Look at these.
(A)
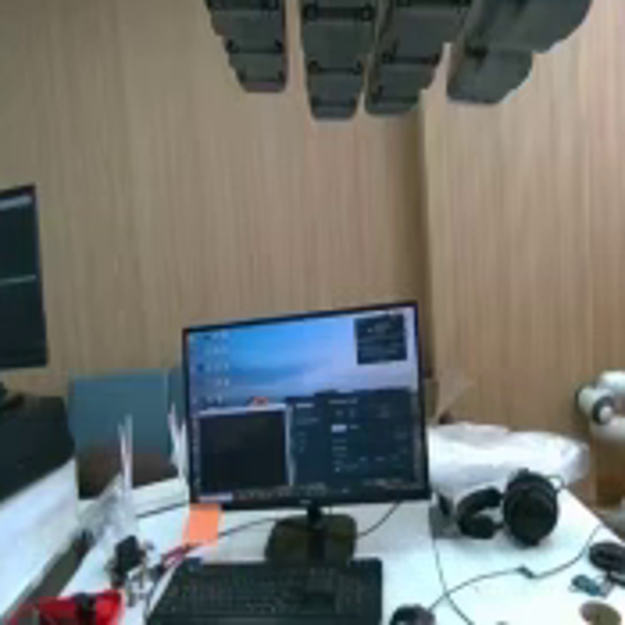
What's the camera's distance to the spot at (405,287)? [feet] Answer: ~8.9 feet
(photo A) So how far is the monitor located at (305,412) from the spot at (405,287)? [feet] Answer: ~5.6 feet
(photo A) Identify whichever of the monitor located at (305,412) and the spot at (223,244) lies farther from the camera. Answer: the spot at (223,244)
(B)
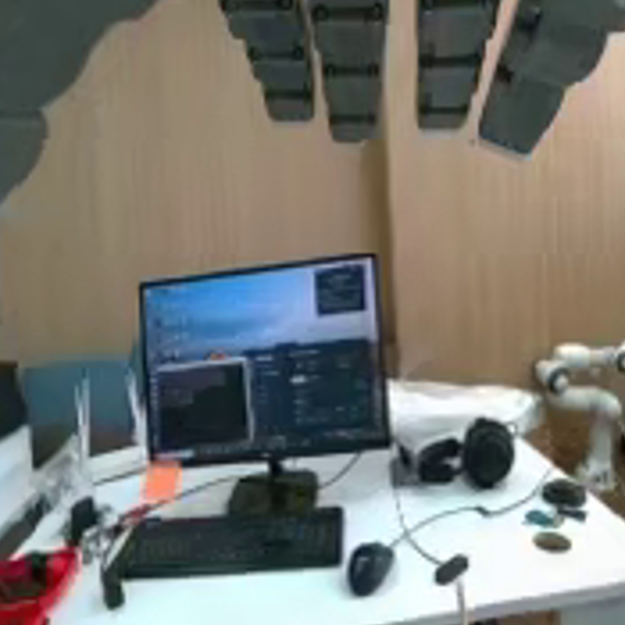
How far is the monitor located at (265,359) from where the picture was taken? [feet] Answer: ~3.6 feet
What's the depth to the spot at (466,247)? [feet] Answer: ~8.7 feet
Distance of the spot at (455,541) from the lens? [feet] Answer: ~2.9 feet
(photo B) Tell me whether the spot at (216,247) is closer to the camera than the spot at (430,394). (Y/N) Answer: N
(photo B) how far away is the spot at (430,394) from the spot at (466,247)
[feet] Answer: ~5.3 feet
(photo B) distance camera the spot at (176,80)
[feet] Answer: ~8.6 feet
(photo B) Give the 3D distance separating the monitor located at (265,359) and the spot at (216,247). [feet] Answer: ~5.5 feet
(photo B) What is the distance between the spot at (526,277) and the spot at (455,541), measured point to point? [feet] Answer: ~6.8 feet
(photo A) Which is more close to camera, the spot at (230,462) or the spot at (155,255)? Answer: the spot at (230,462)
